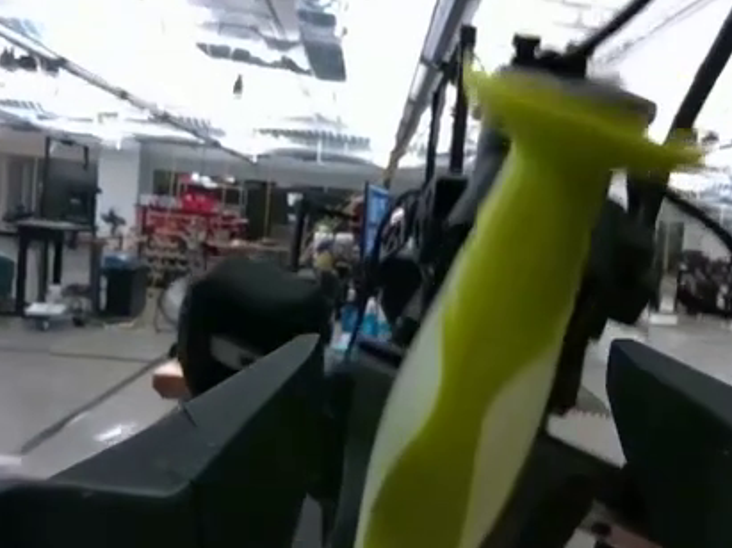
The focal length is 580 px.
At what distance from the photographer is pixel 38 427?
10.910 feet

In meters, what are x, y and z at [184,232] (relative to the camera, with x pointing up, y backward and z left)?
(0.399, -5.670, 1.705)

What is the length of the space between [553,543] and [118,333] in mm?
5692

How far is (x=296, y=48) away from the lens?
5122 millimetres

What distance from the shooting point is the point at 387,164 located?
18.262 feet

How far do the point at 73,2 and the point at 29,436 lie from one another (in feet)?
10.54

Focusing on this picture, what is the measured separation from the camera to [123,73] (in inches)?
208.51

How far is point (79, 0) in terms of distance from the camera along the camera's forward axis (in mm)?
4530

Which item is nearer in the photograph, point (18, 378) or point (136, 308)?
point (18, 378)

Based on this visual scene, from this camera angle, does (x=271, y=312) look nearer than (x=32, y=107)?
Yes

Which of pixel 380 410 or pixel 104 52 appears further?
pixel 104 52

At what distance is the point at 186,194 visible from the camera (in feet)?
18.58

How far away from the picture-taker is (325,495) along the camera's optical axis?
17.8cm

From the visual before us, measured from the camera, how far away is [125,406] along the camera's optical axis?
368.6cm

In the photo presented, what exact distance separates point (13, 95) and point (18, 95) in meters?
0.04

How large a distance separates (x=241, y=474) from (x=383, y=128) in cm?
568.2

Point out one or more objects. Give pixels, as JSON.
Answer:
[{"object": "brush", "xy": [474, 335]}]

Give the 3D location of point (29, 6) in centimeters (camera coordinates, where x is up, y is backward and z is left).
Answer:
(195.1, -440.6, 243.1)
